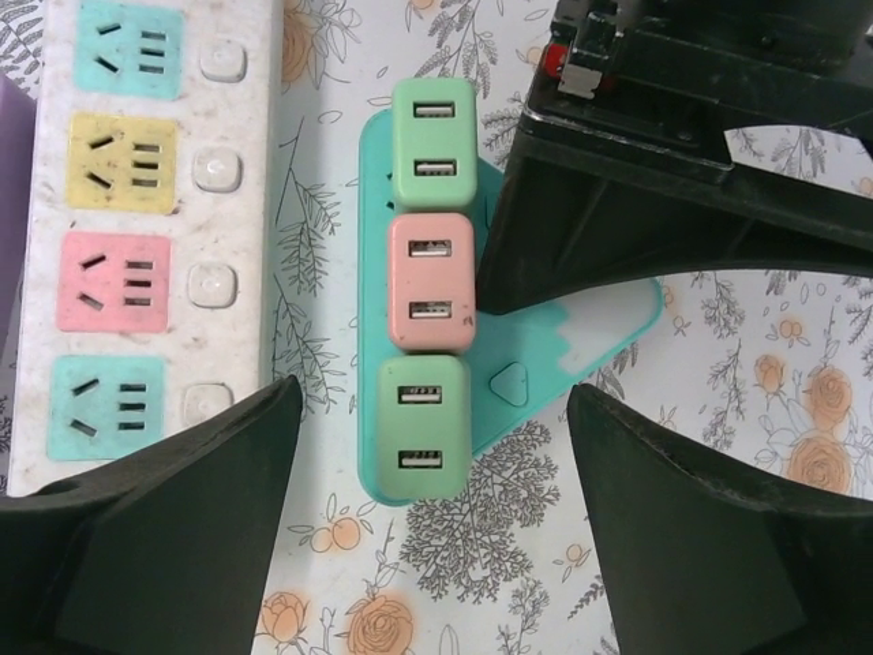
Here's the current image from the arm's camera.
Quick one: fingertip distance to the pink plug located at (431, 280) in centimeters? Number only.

3

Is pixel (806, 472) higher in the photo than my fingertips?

no

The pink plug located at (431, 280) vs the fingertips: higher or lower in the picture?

higher

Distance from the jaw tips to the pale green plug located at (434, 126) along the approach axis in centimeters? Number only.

7

